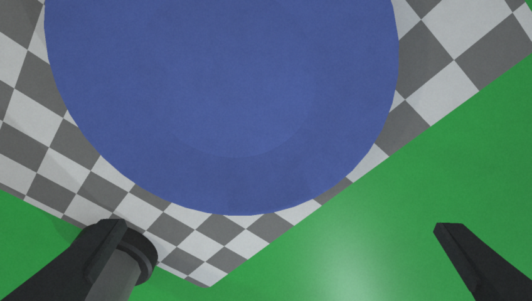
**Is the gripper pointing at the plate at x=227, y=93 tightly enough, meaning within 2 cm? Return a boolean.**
false

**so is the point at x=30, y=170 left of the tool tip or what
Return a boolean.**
true

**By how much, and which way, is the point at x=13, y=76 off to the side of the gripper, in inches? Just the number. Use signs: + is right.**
-7.9

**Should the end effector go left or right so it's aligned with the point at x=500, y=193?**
right

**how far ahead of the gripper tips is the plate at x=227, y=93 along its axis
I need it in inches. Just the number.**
5.1

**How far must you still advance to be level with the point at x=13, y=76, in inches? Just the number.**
5.4

